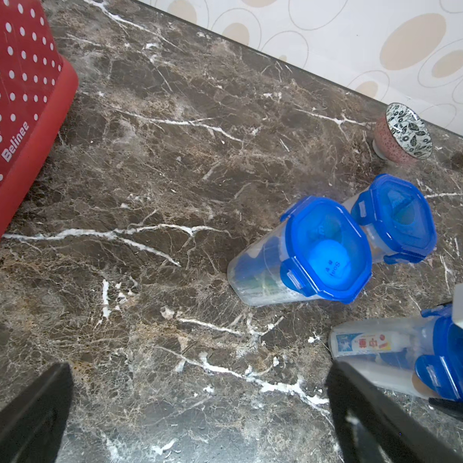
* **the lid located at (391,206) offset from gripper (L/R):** 197 mm to the right
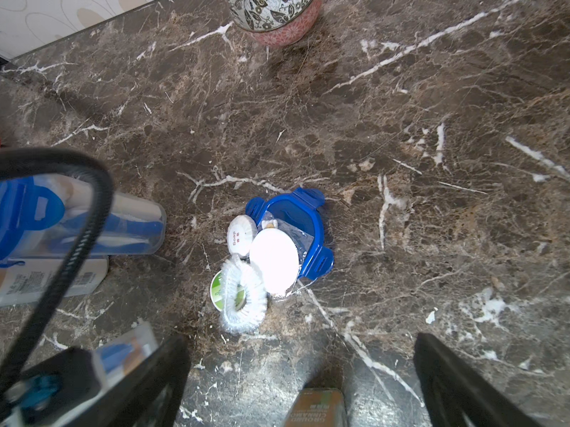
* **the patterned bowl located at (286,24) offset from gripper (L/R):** 18 mm to the left
